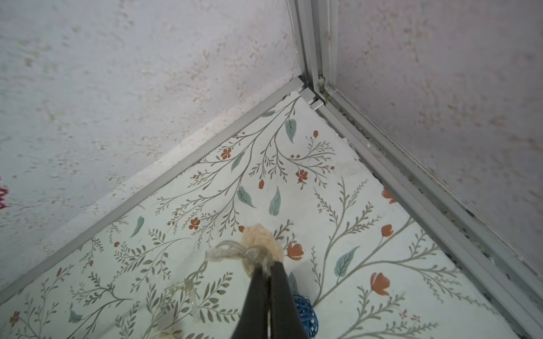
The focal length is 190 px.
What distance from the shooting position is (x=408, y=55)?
16.6cm

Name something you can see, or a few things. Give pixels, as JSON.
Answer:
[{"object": "string lights", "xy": [229, 249]}]

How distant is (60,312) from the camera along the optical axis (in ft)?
0.815

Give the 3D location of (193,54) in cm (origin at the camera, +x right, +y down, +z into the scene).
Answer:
(-8.8, -12.2, 22.1)

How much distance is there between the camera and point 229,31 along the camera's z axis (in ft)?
0.727

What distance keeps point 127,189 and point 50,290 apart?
15.6 centimetres

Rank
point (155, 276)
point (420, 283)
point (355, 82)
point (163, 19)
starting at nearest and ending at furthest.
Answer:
point (420, 283), point (163, 19), point (155, 276), point (355, 82)

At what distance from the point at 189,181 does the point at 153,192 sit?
70 millimetres

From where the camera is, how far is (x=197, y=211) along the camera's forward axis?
24.3cm

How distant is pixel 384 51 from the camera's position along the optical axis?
0.614 feet

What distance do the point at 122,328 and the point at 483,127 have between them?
1.286ft

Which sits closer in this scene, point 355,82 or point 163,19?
point 163,19

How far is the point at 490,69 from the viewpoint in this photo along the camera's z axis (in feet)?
0.401

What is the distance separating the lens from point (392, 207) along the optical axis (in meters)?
0.178

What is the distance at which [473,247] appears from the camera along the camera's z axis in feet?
0.610

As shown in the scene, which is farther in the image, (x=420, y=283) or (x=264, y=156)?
(x=264, y=156)

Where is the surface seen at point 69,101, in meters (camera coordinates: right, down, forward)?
(-0.210, -0.063, 0.198)

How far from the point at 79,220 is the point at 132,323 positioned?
0.199m
